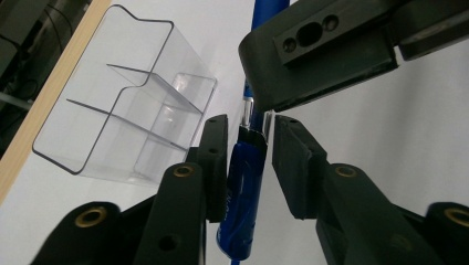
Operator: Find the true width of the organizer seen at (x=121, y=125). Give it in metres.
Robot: 0.114
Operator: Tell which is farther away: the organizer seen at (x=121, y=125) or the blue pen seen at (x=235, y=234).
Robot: organizer
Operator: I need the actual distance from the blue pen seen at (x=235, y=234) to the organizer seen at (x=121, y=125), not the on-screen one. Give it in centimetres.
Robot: 11.4
